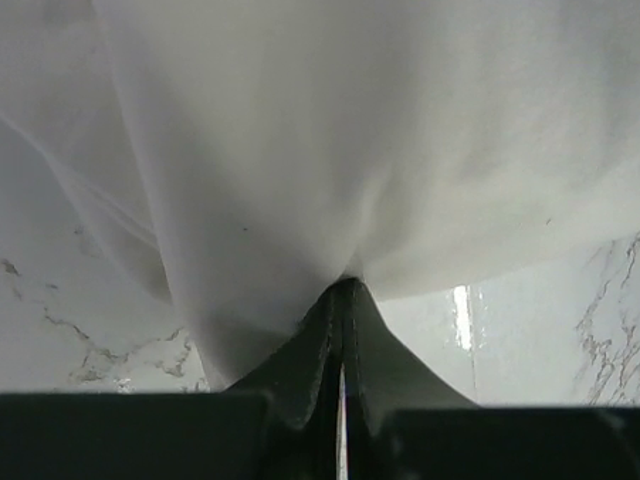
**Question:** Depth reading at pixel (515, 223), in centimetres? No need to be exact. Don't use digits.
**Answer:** sixteen centimetres

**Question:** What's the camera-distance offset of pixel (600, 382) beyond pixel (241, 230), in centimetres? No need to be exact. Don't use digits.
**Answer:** fourteen centimetres

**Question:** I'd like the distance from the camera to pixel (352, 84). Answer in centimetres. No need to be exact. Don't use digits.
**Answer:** twelve centimetres

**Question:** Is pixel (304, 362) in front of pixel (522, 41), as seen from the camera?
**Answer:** yes

